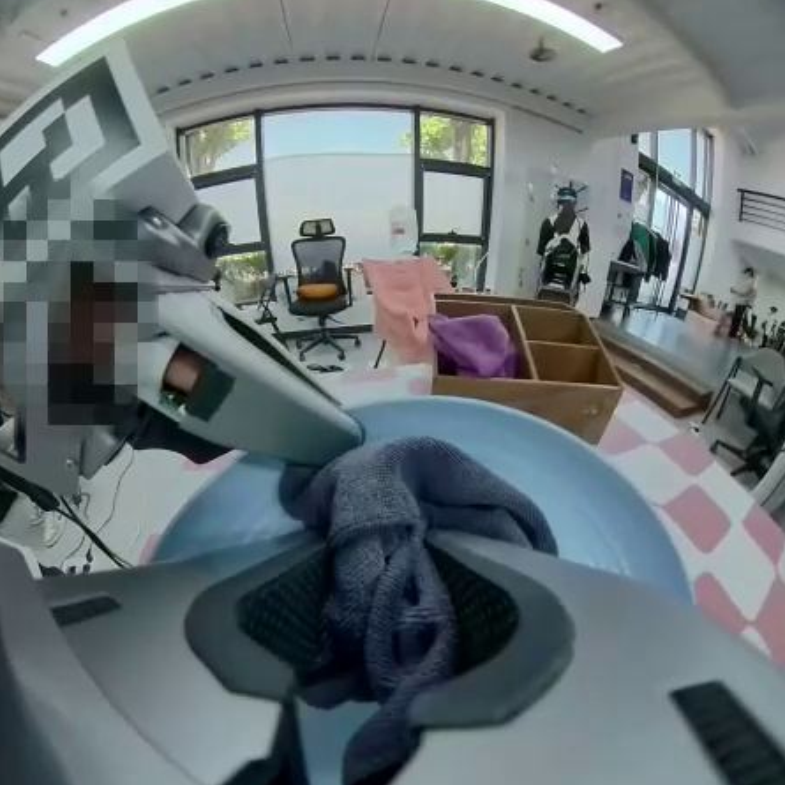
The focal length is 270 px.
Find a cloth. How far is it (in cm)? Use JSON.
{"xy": [471, 346], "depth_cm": 22.6}
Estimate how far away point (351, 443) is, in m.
0.12
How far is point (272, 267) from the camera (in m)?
2.70
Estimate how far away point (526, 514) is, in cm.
10.8
